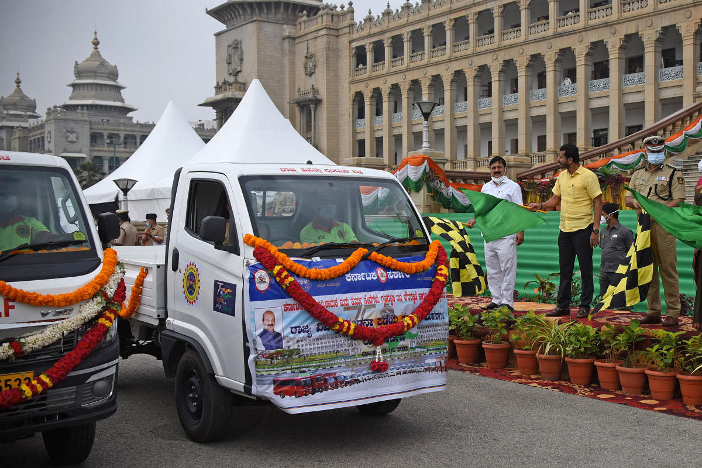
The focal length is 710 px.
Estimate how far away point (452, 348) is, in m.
9.34
